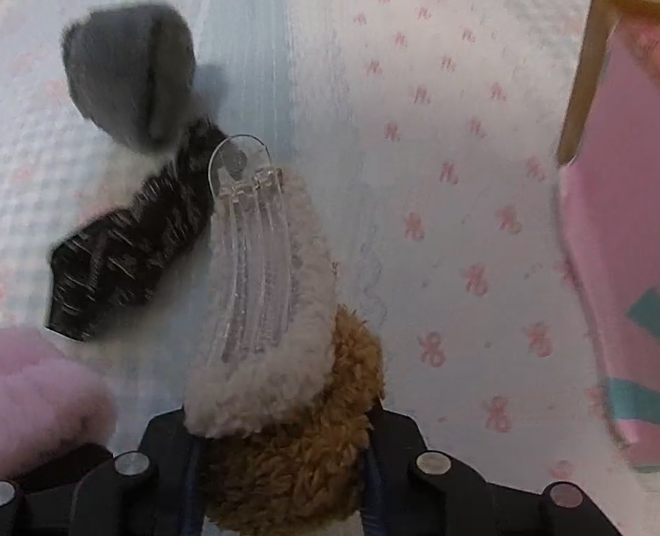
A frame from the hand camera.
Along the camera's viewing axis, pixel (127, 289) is 19 cm out.
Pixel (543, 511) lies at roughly 7 cm from the camera.
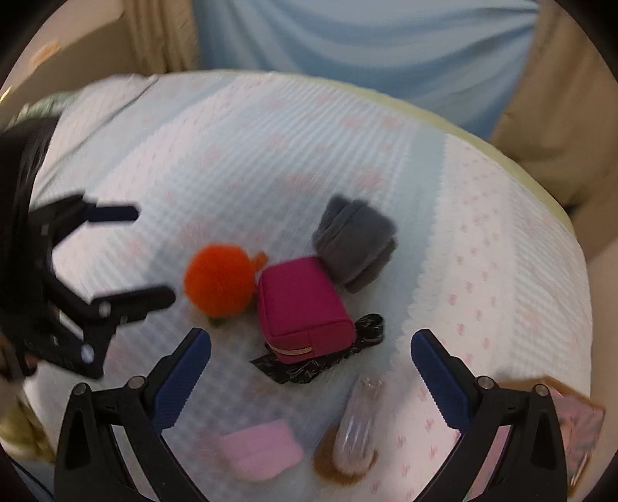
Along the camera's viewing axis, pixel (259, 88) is 47 cm out.
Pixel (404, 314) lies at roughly 25 cm from the camera.
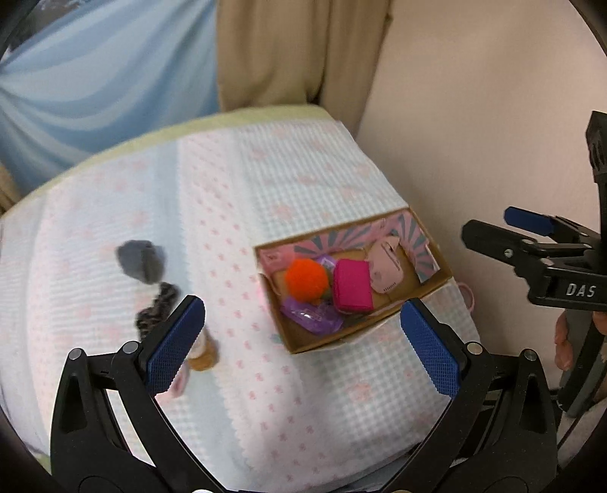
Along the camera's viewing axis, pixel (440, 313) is 39 cm out.
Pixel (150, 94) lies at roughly 62 cm from the camera.
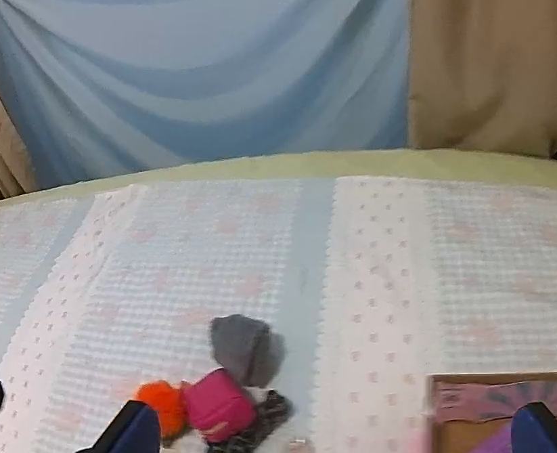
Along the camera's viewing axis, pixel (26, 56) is 104 cm out.
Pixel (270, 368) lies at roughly 54 cm from the camera.
